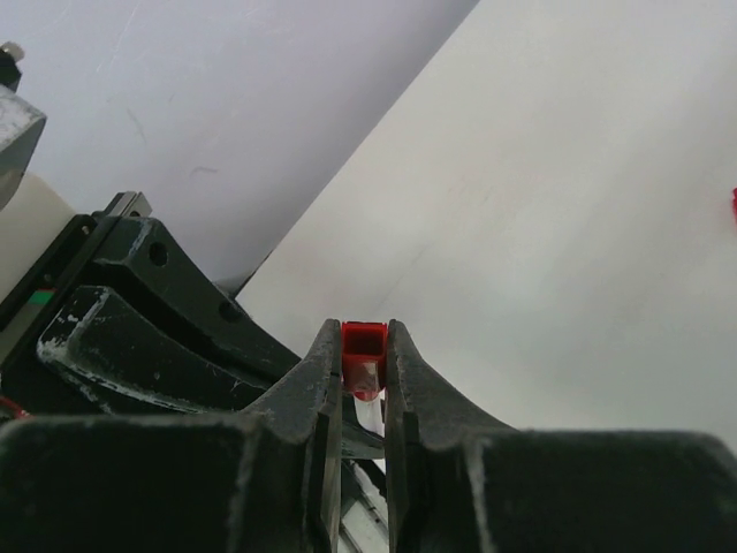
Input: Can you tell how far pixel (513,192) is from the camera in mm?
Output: ~424 mm
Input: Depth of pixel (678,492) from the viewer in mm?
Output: ~31 mm
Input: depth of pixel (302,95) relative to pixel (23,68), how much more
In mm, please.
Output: ~184 mm
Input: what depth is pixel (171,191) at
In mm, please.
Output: ~587 mm
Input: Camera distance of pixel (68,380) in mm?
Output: ~114 mm
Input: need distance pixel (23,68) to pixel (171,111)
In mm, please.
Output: ~144 mm
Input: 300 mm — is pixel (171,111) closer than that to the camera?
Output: No
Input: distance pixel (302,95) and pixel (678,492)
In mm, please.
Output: ~677 mm
